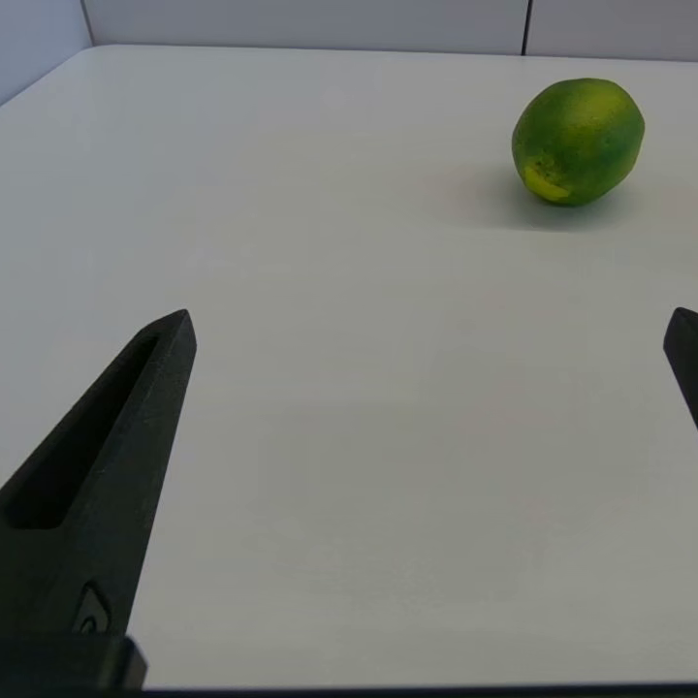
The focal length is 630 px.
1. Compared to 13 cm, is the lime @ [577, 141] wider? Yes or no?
No.
